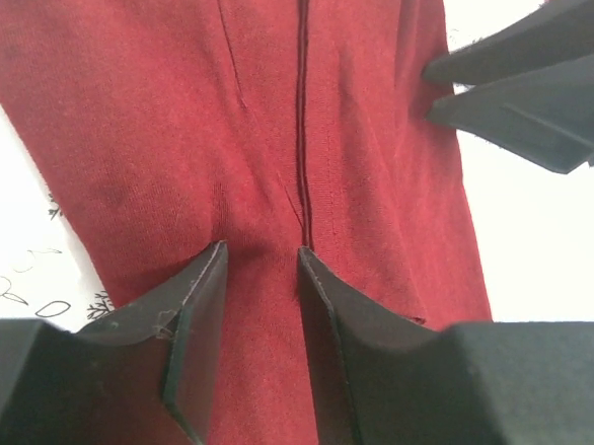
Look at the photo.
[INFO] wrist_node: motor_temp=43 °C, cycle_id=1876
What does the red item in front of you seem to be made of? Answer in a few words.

Soft woven or knitted fabric

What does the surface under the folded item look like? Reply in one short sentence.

It is a white surface with some black line patterns on the left side.

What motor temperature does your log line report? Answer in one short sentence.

The log line reports a motor temperature of 43 °C.

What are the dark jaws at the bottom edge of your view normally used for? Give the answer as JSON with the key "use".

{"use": "gripping and holding objects"}

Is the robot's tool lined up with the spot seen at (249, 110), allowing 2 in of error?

Yes

